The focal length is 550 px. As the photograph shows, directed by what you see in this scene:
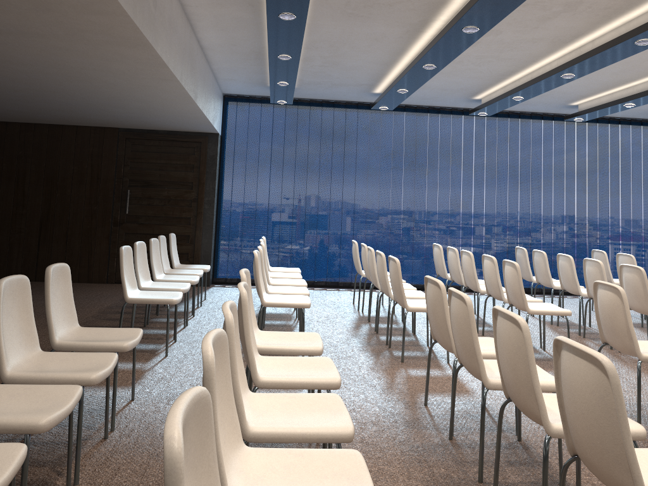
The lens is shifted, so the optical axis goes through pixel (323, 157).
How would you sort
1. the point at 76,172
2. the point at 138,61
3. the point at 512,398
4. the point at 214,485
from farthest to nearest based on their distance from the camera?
the point at 76,172 → the point at 138,61 → the point at 512,398 → the point at 214,485

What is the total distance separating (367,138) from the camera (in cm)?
947

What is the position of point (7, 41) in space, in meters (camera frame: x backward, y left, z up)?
(-4.18, 2.38, 0.87)

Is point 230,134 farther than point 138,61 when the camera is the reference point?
Yes

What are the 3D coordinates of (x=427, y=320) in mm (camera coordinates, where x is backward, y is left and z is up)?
(-5533, -1032, -1628)

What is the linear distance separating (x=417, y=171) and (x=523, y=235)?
7.05 feet

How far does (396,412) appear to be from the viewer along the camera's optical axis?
3.63 meters

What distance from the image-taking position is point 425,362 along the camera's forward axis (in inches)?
193

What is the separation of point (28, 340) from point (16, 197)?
6563mm

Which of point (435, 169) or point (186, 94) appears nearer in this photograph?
point (186, 94)

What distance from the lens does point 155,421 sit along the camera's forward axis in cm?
332

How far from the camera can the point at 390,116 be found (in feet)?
31.3

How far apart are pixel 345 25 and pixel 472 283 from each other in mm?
3249

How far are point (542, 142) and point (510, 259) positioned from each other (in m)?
2.16

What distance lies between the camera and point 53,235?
8.64m

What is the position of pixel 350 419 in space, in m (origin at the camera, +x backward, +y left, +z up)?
(-2.25, -0.11, -1.06)

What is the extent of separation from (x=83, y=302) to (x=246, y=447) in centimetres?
589

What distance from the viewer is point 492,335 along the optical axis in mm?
6139

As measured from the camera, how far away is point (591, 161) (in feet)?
32.0

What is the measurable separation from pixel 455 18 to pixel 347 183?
4981 mm

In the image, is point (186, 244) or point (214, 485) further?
point (186, 244)

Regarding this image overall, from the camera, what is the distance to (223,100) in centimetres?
939

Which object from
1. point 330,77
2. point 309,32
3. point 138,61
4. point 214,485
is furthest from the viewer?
point 330,77
